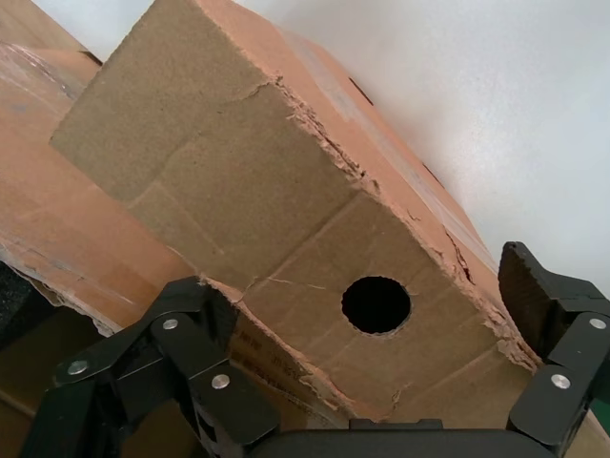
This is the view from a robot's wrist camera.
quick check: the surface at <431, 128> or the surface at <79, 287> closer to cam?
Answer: the surface at <79, 287>
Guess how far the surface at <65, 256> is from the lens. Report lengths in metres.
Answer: 0.201 m
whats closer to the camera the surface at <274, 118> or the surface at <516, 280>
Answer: the surface at <274, 118>
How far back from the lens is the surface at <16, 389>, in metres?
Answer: 0.401 m
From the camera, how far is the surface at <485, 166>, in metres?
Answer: 0.338 m
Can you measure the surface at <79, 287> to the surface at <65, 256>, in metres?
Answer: 0.019 m
